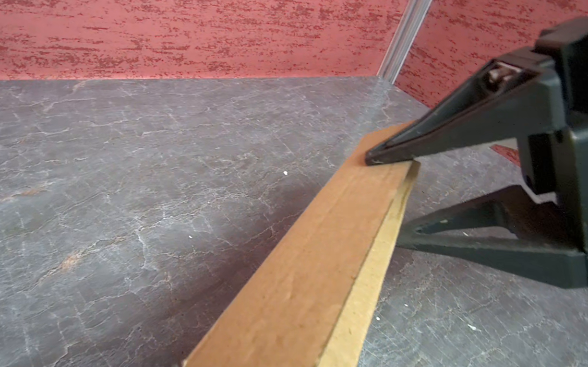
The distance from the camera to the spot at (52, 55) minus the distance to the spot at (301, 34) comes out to -9.6 inches.
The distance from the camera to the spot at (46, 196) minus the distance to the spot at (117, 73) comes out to -9.5 inches.
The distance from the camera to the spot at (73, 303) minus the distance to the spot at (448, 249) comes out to 1.2 inches.
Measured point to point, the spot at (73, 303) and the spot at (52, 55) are 16.5 inches apart.
